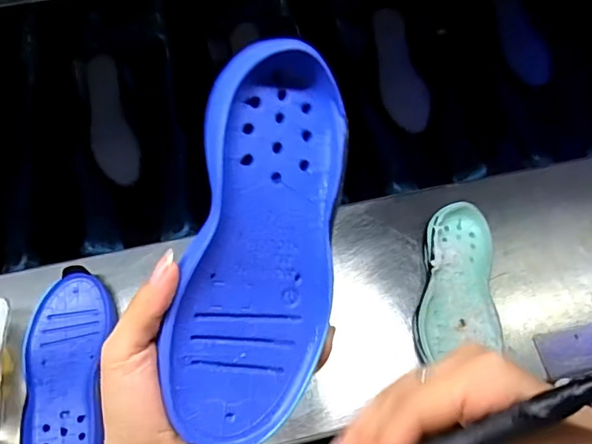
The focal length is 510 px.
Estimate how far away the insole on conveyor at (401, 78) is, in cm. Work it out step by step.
Endpoints: (375, 12), (419, 132)
Physical size ≈ 17.4 cm
Apparent size = √((419 − 375)² + (132 − 12)²) = 128 px
Distance = focal length × physical size / apparent size = 510 × 17.4 / 128 = 69.3 cm
